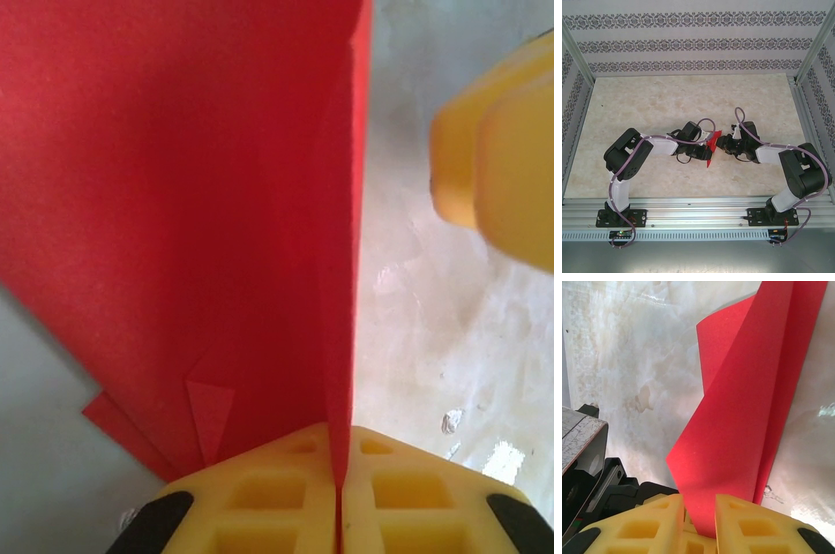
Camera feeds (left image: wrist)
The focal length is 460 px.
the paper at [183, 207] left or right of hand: Left.
